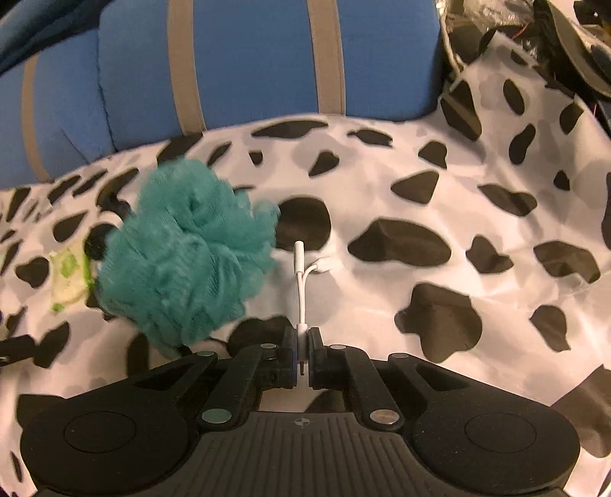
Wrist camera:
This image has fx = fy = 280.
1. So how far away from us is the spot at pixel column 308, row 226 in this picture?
25 centimetres
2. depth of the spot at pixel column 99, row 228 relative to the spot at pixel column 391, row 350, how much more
9 centimetres
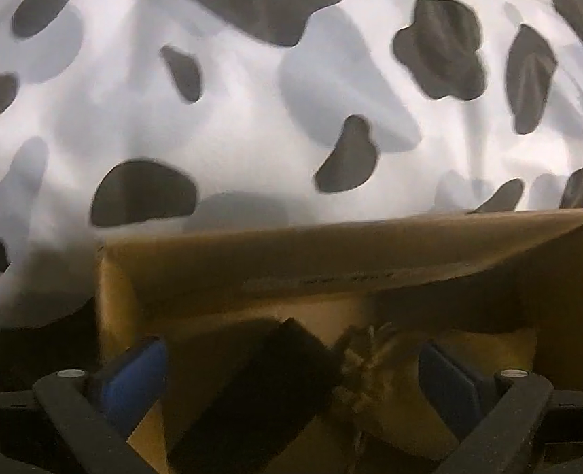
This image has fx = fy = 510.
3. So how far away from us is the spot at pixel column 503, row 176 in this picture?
29 centimetres
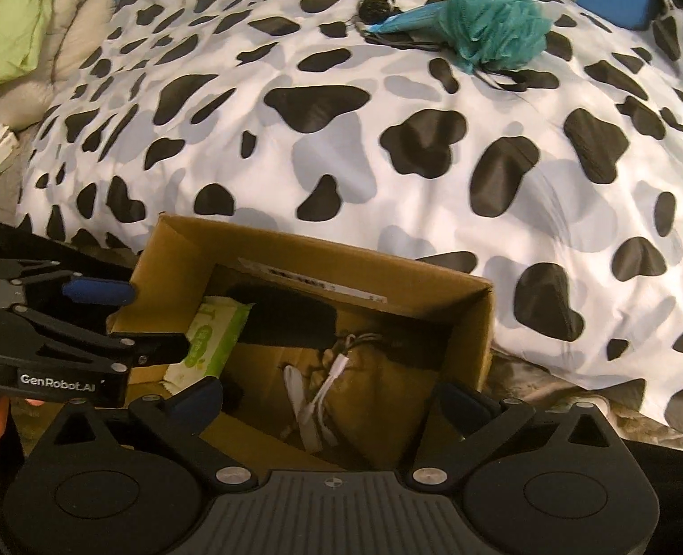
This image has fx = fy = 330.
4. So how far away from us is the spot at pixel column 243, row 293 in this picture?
32 centimetres
